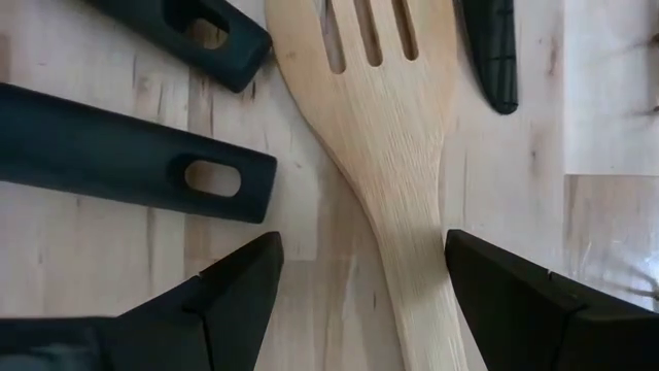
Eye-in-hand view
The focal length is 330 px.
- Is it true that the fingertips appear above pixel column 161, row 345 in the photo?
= yes
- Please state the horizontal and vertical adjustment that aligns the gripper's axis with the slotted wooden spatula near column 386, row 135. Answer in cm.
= right by 0.6, up by 3.2
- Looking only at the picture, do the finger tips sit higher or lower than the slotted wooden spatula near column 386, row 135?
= lower
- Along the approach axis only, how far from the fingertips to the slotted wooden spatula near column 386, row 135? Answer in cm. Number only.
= 1.2
